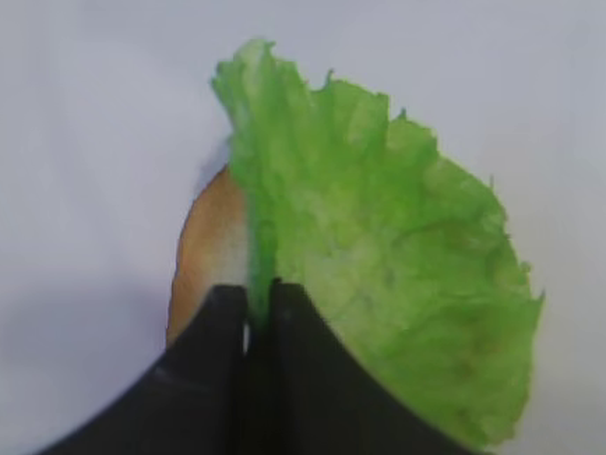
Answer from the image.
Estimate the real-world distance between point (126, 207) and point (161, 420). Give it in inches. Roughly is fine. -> roughly 6 inches
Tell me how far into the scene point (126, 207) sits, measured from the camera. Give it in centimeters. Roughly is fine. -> About 22 centimeters.
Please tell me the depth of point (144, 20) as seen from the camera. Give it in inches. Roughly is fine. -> 9 inches from the camera.
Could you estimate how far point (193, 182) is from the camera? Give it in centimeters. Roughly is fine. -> It's roughly 22 centimeters from the lens.
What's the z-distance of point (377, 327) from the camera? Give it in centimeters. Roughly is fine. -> Point (377, 327) sits about 16 centimeters away.
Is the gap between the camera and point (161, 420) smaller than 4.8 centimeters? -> no
